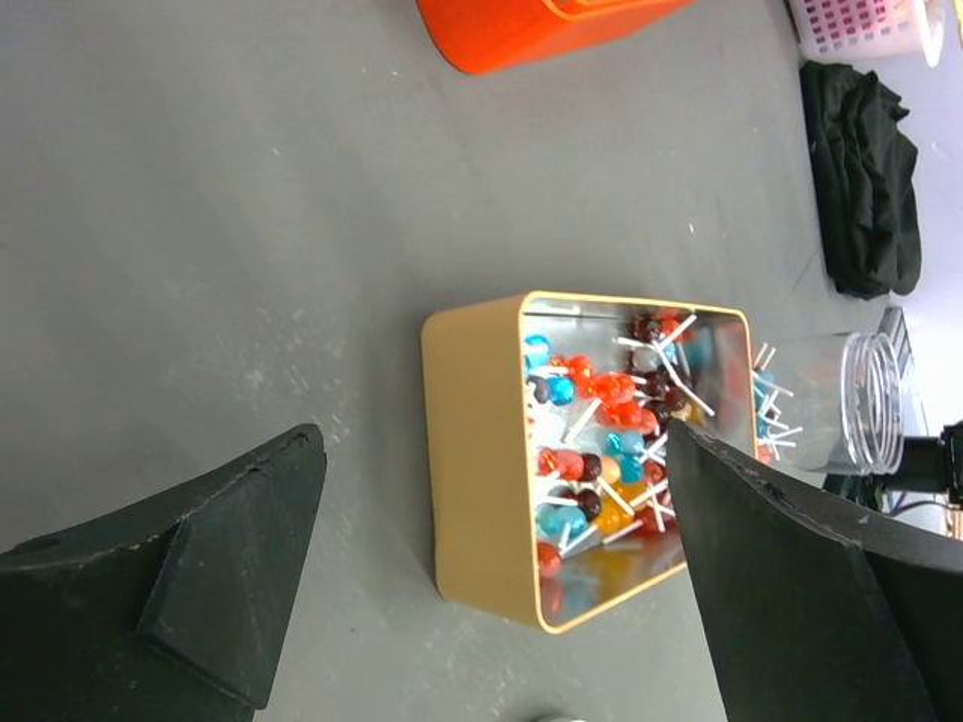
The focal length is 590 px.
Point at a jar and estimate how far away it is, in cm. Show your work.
Location: (840, 376)
Edge pixels: (825, 336), (832, 473)
Size in the image = √((832 - 825)² + (473 - 336)²) = 137 px
True size ≈ 8.3 cm
Distance from the camera = focal length · true size / size in the image = 590 · 8.3 / 137 = 35.7 cm
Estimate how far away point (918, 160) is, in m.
0.755
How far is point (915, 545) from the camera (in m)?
0.072
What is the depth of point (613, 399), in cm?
29.4
